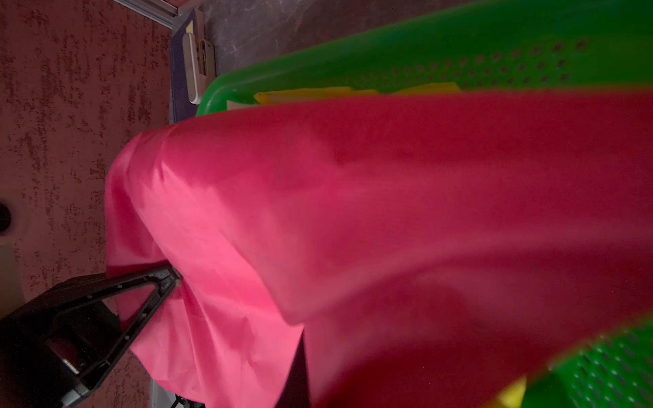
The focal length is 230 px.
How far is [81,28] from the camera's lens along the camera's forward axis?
1.470 ft

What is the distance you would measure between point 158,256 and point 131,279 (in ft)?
0.07

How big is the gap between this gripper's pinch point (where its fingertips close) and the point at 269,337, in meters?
0.05

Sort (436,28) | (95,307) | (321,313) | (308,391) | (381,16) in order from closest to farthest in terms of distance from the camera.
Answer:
(308,391) < (321,313) < (436,28) < (95,307) < (381,16)

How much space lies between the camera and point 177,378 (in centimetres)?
17.9

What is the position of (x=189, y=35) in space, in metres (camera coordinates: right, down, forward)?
(-0.222, -0.258, 0.382)

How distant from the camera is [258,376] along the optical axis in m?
0.13

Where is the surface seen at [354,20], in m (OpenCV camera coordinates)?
(0.036, -0.187, 0.253)

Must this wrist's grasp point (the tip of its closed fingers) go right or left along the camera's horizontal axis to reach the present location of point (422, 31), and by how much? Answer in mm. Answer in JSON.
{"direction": "right", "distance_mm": 54}

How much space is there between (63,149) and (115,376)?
0.53 meters

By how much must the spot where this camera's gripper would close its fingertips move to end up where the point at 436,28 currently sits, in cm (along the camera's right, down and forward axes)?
(6.0, -13.6, 2.5)

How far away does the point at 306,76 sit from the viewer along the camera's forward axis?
177 mm

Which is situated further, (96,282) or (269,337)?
(96,282)

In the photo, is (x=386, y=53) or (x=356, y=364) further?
(x=386, y=53)

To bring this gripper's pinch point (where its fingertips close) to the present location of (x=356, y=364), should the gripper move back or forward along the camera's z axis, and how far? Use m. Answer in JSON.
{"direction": "back", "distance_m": 0.025}

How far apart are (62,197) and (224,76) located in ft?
1.66

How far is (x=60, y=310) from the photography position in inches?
5.71

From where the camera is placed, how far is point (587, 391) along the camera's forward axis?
13.8 centimetres

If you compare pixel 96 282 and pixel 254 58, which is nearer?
pixel 96 282

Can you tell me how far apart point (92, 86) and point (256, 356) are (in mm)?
636

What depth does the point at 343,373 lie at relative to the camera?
0.211 feet

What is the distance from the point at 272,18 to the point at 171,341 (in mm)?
380

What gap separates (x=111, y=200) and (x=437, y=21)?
0.24m

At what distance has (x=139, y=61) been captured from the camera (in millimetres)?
527

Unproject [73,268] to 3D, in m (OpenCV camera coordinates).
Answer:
(-0.536, 0.136, 0.493)

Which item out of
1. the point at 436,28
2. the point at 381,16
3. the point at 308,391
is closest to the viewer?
the point at 308,391

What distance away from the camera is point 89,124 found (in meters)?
0.48
